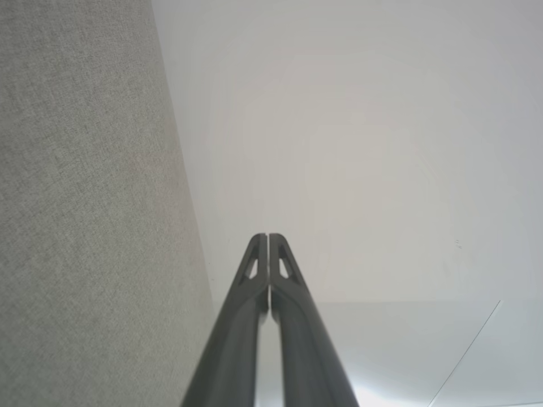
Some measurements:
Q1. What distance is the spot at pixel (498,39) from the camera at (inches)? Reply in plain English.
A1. Looking through the camera, the spot at pixel (498,39) is about 15.4 inches away.

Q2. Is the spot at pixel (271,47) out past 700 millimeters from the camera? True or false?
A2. False

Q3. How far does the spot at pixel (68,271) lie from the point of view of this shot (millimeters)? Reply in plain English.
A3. The spot at pixel (68,271) has a depth from the camera of 178 millimeters.

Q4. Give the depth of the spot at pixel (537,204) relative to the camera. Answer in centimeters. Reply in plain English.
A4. The depth of the spot at pixel (537,204) is 51.3 centimeters.

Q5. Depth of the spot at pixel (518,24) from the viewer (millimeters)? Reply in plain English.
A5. The distance from the camera to the spot at pixel (518,24) is 382 millimeters.

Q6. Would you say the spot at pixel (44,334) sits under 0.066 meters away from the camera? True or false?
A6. False

